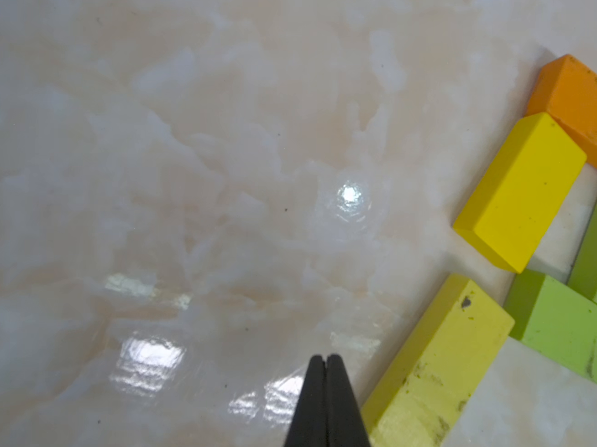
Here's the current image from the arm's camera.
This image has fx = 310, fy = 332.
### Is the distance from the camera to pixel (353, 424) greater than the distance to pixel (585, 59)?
no

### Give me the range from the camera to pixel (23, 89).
~11.1cm

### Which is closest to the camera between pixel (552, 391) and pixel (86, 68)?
pixel (86, 68)

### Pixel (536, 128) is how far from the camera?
~11.9cm

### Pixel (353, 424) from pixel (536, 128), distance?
~12.9cm

